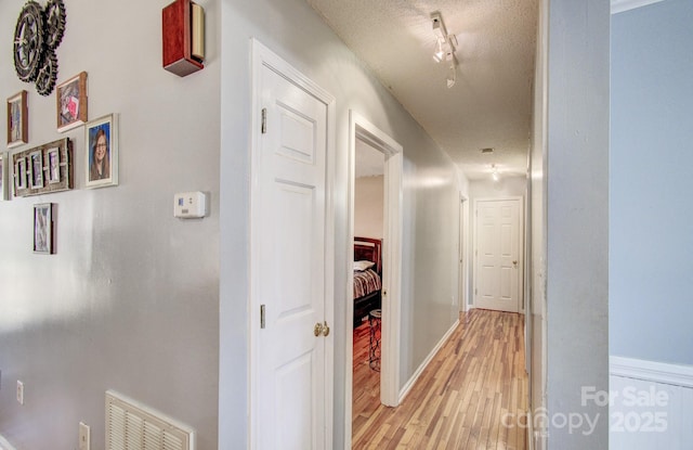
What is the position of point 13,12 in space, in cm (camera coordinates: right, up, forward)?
(-198, 126, 182)

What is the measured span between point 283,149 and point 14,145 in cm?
176

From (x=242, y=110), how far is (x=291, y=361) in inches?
41.4

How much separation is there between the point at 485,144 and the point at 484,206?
2542 mm

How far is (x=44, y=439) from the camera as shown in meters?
1.62

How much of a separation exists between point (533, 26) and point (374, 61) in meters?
0.87

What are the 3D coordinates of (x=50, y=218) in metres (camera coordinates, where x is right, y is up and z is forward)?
(-1.53, 0.03, 1.58)

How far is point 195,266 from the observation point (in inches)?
41.4

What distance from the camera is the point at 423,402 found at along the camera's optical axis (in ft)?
8.32

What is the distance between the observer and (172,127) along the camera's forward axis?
3.70ft

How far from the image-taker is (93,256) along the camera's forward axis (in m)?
1.40

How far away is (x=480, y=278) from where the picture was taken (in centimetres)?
596

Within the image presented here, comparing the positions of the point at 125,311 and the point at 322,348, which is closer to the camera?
the point at 125,311

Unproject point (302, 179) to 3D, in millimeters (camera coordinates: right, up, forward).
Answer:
(-200, 208, 1394)

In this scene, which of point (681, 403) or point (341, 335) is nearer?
point (681, 403)

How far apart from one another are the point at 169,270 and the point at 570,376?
1.31 m

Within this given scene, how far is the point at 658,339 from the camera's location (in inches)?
41.2

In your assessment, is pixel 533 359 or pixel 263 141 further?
pixel 533 359

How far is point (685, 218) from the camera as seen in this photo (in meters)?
1.01

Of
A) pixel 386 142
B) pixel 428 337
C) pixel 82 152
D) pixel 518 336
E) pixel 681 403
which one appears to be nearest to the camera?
pixel 681 403

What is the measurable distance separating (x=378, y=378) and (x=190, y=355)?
2255mm

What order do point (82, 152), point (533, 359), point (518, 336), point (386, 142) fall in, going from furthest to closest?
1. point (518, 336)
2. point (386, 142)
3. point (533, 359)
4. point (82, 152)

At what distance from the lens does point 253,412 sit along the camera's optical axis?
112 cm
